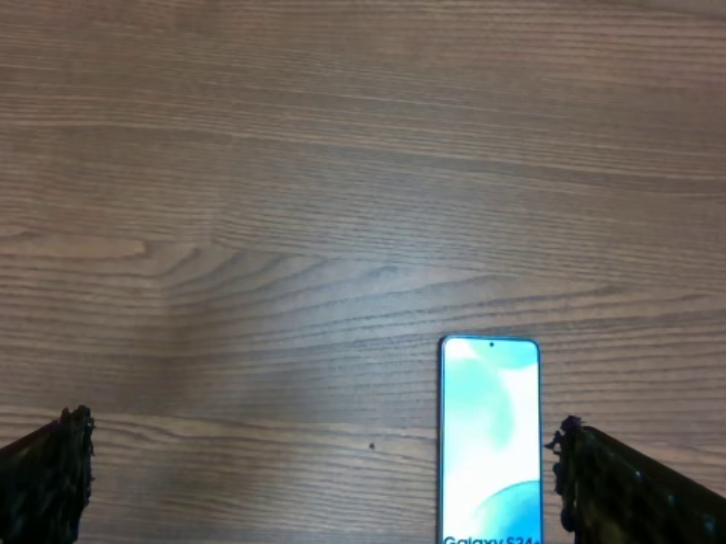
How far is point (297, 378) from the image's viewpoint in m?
0.35

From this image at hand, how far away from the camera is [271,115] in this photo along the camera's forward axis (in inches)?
14.94

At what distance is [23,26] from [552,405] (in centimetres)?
49.8

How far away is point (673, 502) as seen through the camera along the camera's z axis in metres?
0.07

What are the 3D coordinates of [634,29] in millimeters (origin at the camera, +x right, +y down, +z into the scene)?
(239, -214, 448)

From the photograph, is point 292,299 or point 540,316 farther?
point 540,316

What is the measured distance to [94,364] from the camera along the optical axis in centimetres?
32.9

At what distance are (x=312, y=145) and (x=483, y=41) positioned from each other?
0.17m

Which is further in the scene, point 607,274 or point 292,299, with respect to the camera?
point 607,274

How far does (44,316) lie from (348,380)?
21.9 centimetres

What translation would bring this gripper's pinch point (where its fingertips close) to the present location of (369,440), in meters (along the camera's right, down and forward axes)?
(0.012, 0.087, 0.257)

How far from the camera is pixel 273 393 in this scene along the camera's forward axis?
1.135ft

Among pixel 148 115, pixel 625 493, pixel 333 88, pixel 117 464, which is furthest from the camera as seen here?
pixel 333 88

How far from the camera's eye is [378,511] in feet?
1.13

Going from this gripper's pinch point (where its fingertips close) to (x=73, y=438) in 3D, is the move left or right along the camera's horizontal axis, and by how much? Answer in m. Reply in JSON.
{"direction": "left", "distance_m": 0.045}

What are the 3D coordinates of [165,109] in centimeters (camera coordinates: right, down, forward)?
(-15.2, -12.5, 36.7)

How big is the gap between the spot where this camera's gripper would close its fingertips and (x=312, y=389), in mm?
263

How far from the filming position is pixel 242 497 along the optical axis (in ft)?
1.09

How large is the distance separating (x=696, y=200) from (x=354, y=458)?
13.92 inches

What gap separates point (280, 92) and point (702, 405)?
1.351 ft

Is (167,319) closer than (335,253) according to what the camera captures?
Yes

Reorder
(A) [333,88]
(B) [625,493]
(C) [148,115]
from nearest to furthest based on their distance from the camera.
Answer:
(B) [625,493]
(C) [148,115]
(A) [333,88]

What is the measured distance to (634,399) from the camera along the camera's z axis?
1.282 ft

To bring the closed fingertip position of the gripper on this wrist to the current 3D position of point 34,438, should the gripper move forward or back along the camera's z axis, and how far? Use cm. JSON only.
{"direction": "back", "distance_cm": 1.9}

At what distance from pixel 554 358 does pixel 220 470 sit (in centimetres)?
26.0

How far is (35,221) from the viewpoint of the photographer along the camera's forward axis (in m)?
0.34

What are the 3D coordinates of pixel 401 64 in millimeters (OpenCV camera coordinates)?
(31, -171, 405)
